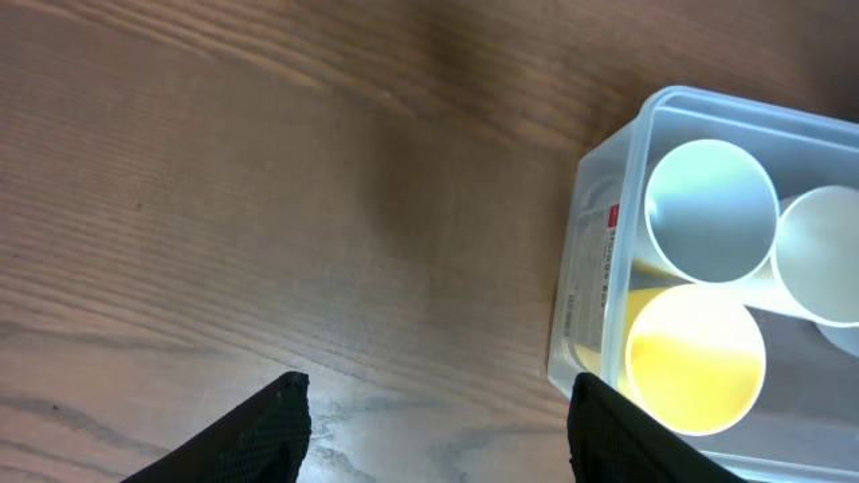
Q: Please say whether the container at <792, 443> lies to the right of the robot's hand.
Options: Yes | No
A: Yes
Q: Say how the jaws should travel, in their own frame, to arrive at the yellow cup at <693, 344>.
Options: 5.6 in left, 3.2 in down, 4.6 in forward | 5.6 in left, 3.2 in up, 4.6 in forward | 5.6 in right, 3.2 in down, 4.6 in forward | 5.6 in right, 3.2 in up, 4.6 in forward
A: 5.6 in right, 3.2 in down, 4.6 in forward
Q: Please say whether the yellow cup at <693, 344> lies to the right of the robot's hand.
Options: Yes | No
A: Yes
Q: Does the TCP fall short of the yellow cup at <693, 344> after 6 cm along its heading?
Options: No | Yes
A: Yes
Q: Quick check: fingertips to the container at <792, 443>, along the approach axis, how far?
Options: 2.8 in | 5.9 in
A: 5.9 in
